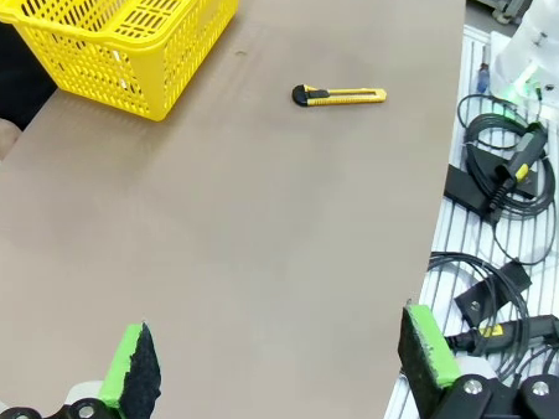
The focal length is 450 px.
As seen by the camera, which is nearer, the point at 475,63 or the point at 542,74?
the point at 542,74

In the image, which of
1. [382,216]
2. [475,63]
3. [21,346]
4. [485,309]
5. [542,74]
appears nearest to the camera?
[21,346]

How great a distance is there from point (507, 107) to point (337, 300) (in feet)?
2.15

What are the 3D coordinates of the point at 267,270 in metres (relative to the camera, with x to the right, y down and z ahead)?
(-0.014, 0.073, 0.531)

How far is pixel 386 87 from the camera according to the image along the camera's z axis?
0.68 m

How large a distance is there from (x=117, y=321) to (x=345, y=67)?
19.97 inches

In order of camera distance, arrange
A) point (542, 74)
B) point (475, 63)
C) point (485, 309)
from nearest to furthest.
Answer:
point (485, 309) < point (542, 74) < point (475, 63)

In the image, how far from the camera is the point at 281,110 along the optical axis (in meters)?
0.64

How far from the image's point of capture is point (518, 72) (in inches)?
34.26

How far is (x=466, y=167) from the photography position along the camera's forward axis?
80.0cm

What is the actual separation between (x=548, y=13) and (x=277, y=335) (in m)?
0.79

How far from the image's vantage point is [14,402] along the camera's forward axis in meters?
0.43

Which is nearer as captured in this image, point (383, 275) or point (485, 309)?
point (383, 275)

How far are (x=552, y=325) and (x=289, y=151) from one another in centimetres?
51.8

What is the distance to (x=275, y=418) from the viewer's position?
456mm

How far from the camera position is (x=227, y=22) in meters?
0.68

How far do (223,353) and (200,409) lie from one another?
0.226 feet

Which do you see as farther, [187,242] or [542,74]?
[542,74]

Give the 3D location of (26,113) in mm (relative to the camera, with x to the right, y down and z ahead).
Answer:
(-499, -187, 775)

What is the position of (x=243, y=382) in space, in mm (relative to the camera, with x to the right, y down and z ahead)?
(-38, 191, 470)

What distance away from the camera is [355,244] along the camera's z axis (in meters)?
0.56

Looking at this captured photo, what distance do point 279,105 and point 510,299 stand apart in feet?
1.60

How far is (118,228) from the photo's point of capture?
0.54m
